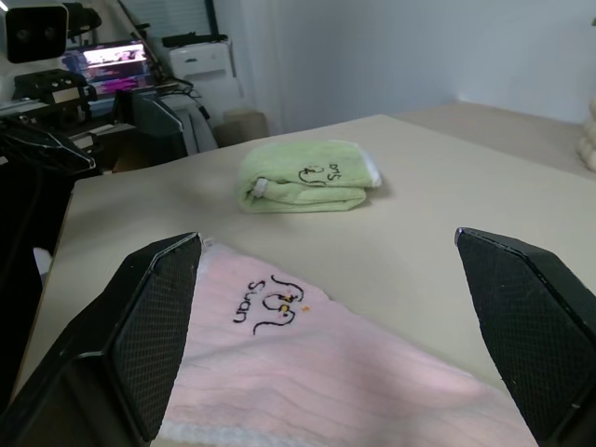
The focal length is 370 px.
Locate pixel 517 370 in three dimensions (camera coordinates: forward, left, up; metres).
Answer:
(0.074, -0.045, -0.030)

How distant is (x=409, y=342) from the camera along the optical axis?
24.5 cm

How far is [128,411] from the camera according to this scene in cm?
6.1

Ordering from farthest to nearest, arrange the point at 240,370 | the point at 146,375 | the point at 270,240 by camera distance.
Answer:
the point at 270,240 > the point at 240,370 > the point at 146,375

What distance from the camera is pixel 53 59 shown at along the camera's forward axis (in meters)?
0.261

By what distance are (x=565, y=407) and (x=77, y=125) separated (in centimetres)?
31.1

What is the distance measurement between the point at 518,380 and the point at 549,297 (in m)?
0.021

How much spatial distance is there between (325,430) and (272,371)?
5.2 centimetres

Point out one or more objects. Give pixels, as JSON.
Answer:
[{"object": "lit screen", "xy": [111, 60]}]

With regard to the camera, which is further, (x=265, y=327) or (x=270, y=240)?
(x=270, y=240)

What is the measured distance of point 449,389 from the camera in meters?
0.206

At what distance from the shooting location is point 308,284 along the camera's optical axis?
301 mm

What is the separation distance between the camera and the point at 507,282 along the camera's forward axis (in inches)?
3.06

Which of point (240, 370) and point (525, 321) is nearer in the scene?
point (525, 321)

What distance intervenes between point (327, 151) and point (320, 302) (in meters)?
0.252

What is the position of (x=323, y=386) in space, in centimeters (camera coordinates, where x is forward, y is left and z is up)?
(21.5, -1.7, -9.6)

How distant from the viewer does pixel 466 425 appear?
0.188 m

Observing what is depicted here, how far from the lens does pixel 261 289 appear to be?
30.6 cm
